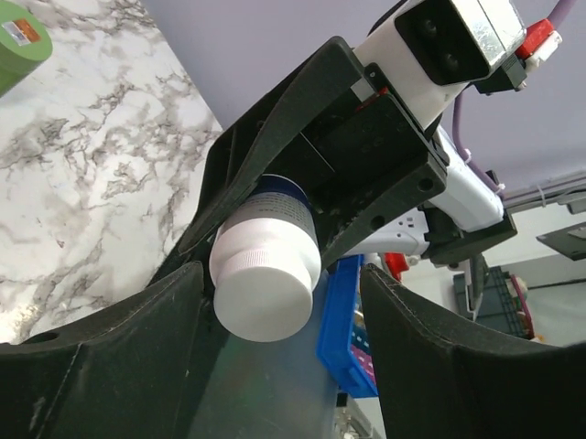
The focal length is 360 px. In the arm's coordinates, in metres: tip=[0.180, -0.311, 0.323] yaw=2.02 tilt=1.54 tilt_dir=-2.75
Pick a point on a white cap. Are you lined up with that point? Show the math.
White cap: at (263, 299)
Spot straight below the gripper: (280, 268)
Gap right in the image ≈ -0.006 m
Gap up in the image ≈ -0.015 m
Image right, in the arm's axes = (cos(yaw), sin(yaw)) = (cos(2.02), sin(2.02)) = (-0.434, 0.901)
Image up, in the arm's axes = (-sin(yaw), cos(yaw)) = (-0.901, -0.434)
Move = gap right * image right + gap up * image up = -0.006 * (-0.434, 0.901) + (-0.015) * (-0.901, -0.434) = (0.016, 0.001) m
Target = tip + move = (0.180, -0.311) + (0.016, 0.001) = (0.196, -0.310) m
Length of the move = sqrt(0.016^2 + 0.001^2) = 0.016 m
Lined up (within 0.02 m)? 0.016 < 0.02, so yes
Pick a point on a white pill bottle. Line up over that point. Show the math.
White pill bottle: at (265, 260)
Spot straight below the gripper: (280, 268)
Gap right in the image ≈ -0.016 m
Gap up in the image ≈ -0.005 m (as if seen from straight overhead; perspective puts the point's pixel above the landing spot)
Image right, in the arm's axes = (cos(yaw), sin(yaw)) = (cos(2.02), sin(2.02)) = (-0.434, 0.901)
Image up, in the arm's axes = (-sin(yaw), cos(yaw)) = (-0.901, -0.434)
Move = gap right * image right + gap up * image up = -0.016 * (-0.434, 0.901) + (-0.005) * (-0.901, -0.434) = (0.011, -0.012) m
Target = tip + move = (0.180, -0.311) + (0.011, -0.012) = (0.191, -0.323) m
Length of the move = sqrt(0.011^2 + (-0.012)^2) = 0.016 m
Lined up to begin with (within 0.02 m)? 0.016 < 0.02, so yes
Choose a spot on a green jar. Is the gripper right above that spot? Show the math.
Green jar: at (25, 41)
Spot straight below the gripper: (280, 268)
Gap right in the image ≈ -0.098 m
Gap up in the image ≈ 0.219 m
Image right, in the arm's axes = (cos(yaw), sin(yaw)) = (cos(2.02), sin(2.02)) = (-0.434, 0.901)
Image up, in the arm's axes = (-sin(yaw), cos(yaw)) = (-0.901, -0.434)
Move = gap right * image right + gap up * image up = -0.098 * (-0.434, 0.901) + 0.219 * (-0.901, -0.434) = (-0.155, -0.183) m
Target = tip + move = (0.180, -0.311) + (-0.155, -0.183) = (0.025, -0.494) m
Length of the move = sqrt((-0.155)^2 + (-0.183)^2) = 0.240 m
Lined up (within 0.02 m)? 0.240 >= 0.02, so no
